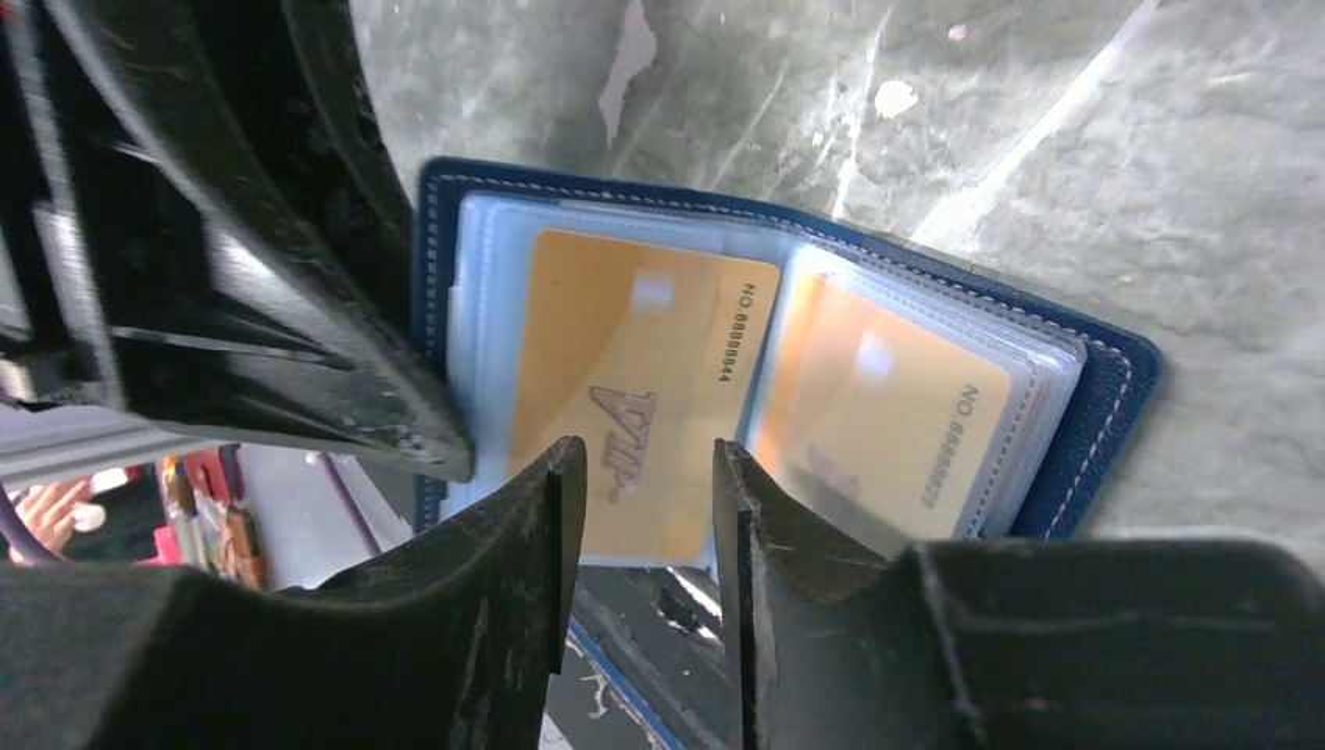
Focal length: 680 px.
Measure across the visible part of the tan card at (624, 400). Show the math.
Real size ≈ 5.3 cm
Edge pixels: (519, 384), (738, 418)
Size in the image = √((738 − 519)² + (418 − 384)²) = 222 px
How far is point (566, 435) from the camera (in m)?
0.154
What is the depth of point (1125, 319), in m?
0.110
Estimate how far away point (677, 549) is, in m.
0.181
